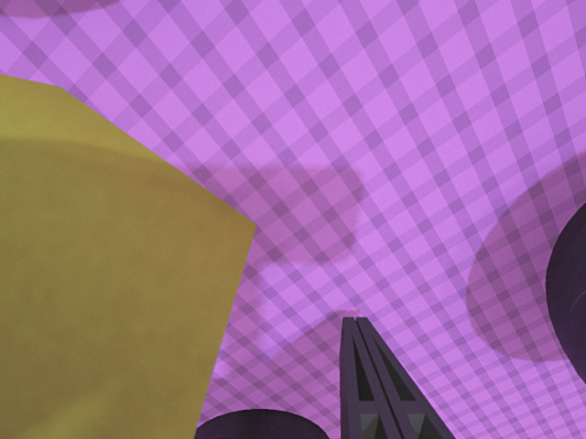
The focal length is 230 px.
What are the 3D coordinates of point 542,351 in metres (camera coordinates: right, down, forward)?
(0.101, 0.054, 0.094)

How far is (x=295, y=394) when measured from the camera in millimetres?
97

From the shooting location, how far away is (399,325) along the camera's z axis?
3.38 inches

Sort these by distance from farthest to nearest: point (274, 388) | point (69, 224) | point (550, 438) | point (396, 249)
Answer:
point (550, 438) → point (274, 388) → point (396, 249) → point (69, 224)

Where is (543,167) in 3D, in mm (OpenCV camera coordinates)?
(73, -15, 67)

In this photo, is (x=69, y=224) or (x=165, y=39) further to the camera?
(x=165, y=39)

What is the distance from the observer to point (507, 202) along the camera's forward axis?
0.231 feet

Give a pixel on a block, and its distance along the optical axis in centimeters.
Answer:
(105, 276), 2.7 centimeters

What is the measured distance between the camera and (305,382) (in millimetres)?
95

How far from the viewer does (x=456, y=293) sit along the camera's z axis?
8.2cm

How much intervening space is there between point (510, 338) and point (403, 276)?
0.06 metres

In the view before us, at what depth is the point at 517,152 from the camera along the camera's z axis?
0.214 ft

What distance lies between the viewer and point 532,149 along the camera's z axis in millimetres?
65

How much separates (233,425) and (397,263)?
93mm

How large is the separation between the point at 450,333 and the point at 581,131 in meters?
0.07

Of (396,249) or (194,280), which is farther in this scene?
(396,249)

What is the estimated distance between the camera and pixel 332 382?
95mm

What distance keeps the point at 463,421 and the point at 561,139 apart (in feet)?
0.41
